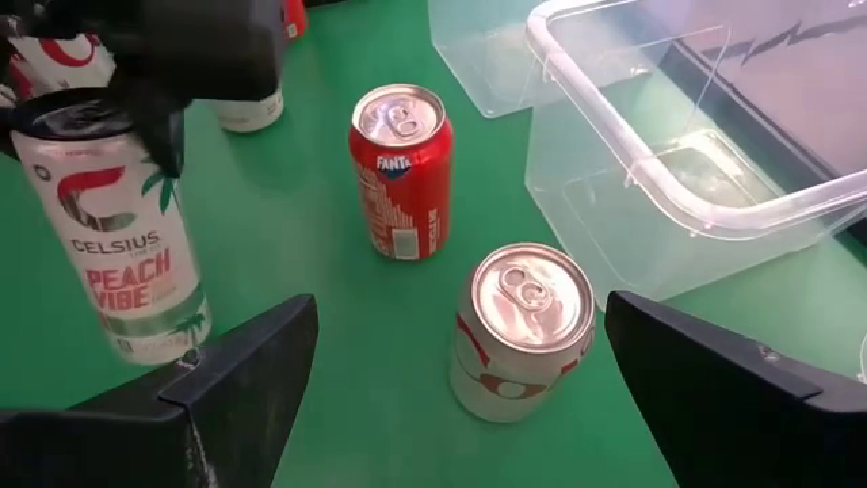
How far should you strafe to line up with the red Fanta can at pixel <400, 168>? (in inches) Number only. Positive means left.
+1.2
Where is the silver-and-red can at pixel <522, 332> left-right relative to the gripper fingers, and how far? (in inches) Number only. Use signs: + is left.
-1.1
How far ahead of the fingertips is the silver-and-red can at pixel <522, 332>, measured along the gripper's pointing direction? (in inches) Number only.
2.7
Q: Based on the wrist camera image, which vertical direction must the end effector shift to point directly at the silver-and-red can at pixel <522, 332>?
down
How far is the red Fanta can at pixel <400, 168> beyond where the jaws currently end, along the gripper axis? (in inches) Number only.
6.2
